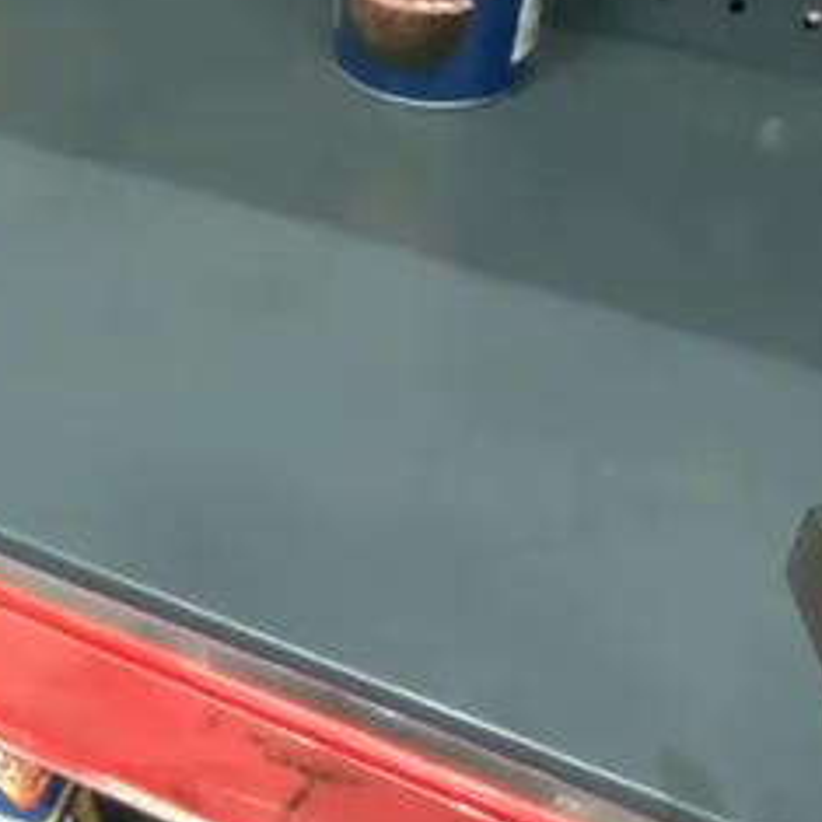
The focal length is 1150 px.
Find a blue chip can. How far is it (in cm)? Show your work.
Pixel: (438, 1)
Endpoints: (337, 26), (536, 26)
Apparent span = 536 - 337 = 199 px
Physical span ≈ 6.3 cm
Depth = focal length · physical span / apparent span = 1150 · 6.3 / 199 = 36.4 cm
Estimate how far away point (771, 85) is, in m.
0.380
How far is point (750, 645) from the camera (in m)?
0.254
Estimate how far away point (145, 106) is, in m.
0.368
